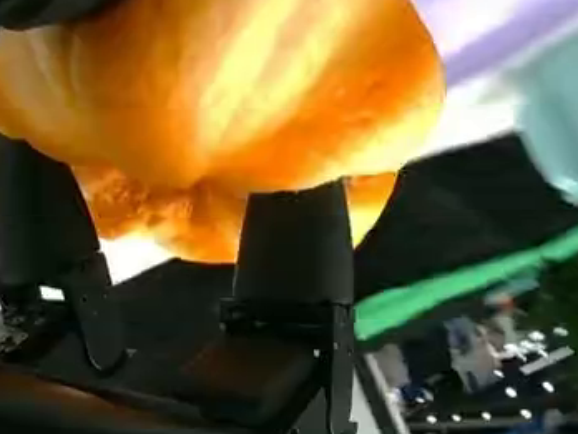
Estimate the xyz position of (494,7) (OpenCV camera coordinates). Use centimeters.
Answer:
(9.5, -9.7, 31.8)

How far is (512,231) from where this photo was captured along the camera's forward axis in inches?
34.04

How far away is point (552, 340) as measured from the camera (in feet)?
13.79

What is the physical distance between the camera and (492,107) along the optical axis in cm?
52.0

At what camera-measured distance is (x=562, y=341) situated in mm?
4178

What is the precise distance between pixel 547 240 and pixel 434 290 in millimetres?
186

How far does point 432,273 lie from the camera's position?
2.624 feet

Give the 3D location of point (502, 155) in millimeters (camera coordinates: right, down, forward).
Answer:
(274, -78, 867)

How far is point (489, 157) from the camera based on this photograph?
86.1 centimetres

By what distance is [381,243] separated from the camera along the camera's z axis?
77.6 centimetres

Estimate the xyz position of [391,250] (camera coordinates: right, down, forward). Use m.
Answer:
(0.120, 0.041, 0.780)

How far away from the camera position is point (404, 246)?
788 millimetres

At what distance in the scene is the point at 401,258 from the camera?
0.78m
